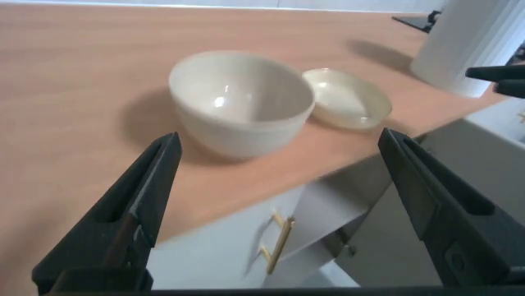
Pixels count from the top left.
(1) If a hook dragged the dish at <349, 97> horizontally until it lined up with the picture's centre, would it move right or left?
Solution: left
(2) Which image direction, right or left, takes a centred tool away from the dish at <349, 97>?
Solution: left
